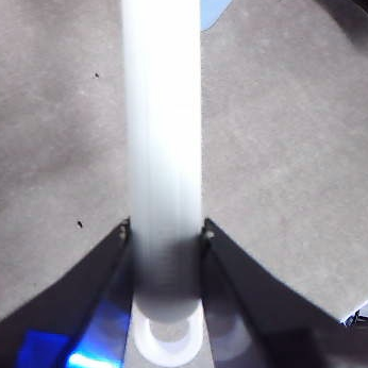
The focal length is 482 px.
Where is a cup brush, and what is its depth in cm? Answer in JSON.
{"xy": [160, 73], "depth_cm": 10.9}
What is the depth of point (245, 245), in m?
0.365
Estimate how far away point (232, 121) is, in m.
0.402
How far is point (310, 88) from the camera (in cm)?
42.8
